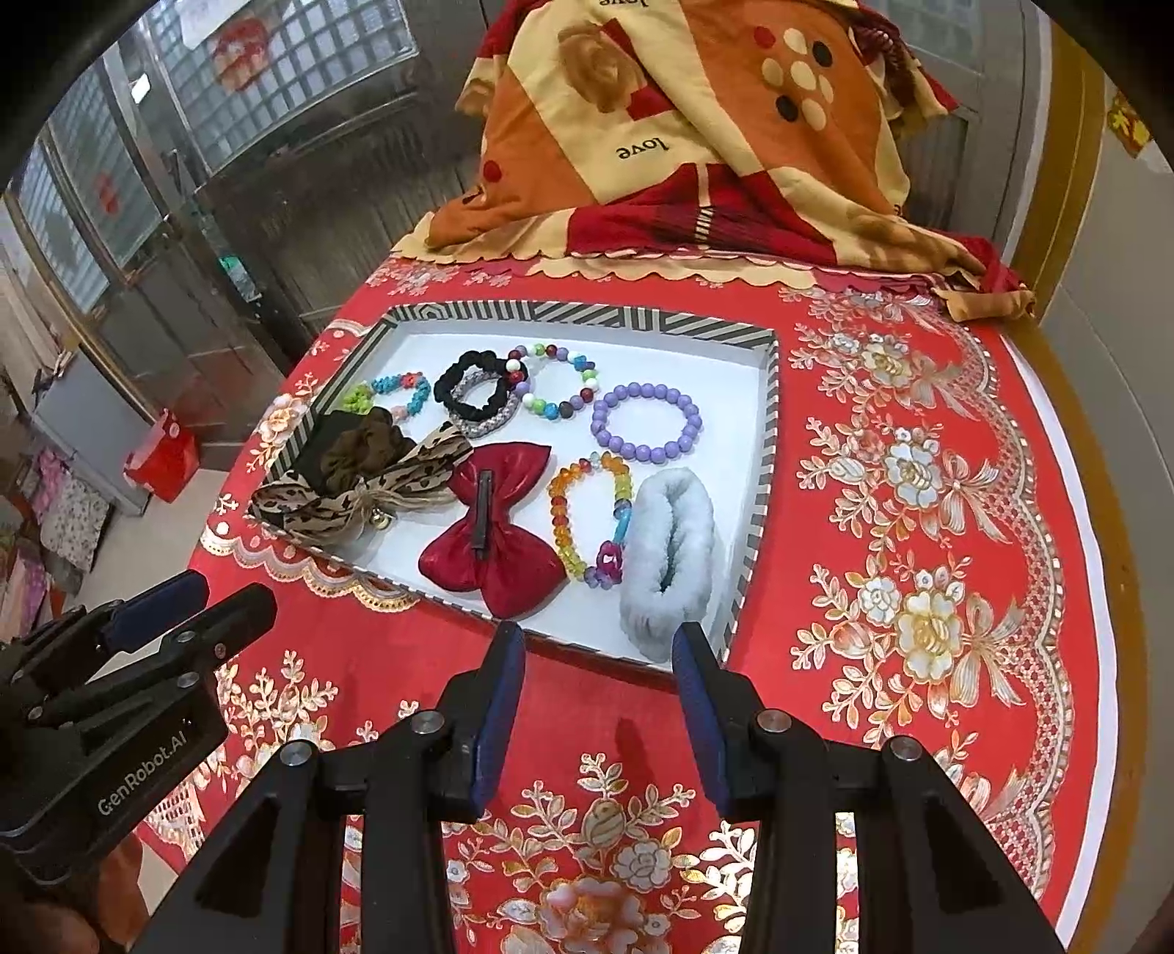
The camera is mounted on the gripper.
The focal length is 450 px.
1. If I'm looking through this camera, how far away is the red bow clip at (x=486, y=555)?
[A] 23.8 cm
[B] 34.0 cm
A
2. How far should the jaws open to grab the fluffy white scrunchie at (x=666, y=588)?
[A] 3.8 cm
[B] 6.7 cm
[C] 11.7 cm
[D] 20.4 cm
A
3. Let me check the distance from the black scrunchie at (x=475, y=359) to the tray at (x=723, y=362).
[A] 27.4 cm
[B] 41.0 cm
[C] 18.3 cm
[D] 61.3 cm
C
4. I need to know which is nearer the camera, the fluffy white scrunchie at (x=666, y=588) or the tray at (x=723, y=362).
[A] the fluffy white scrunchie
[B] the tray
A
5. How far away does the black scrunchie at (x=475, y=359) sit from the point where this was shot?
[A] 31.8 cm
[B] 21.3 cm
A
